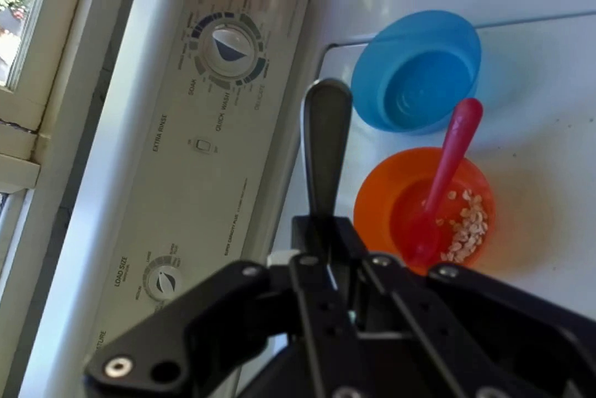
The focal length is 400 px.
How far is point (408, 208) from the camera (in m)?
0.41
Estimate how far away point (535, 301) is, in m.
0.11
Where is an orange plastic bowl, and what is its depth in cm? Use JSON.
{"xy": [393, 192], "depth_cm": 40.8}
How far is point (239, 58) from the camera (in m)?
0.49
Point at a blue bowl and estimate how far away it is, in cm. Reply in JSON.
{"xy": [415, 72], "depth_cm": 42.7}
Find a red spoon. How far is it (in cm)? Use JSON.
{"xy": [418, 245], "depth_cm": 38.7}
